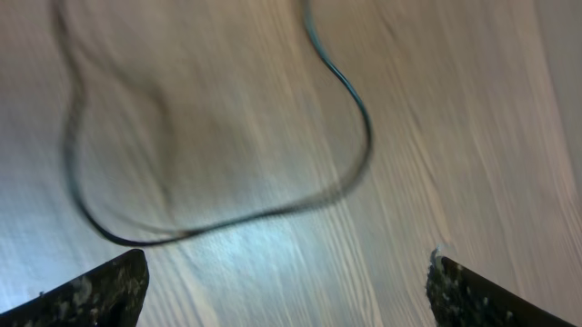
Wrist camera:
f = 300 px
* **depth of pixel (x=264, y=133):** 29 centimetres.
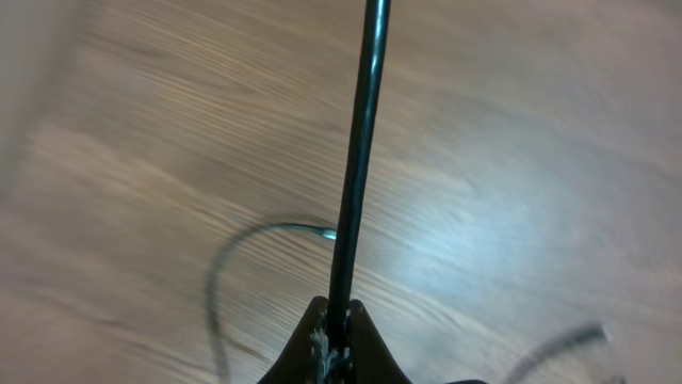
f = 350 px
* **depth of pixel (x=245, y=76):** 38 centimetres.
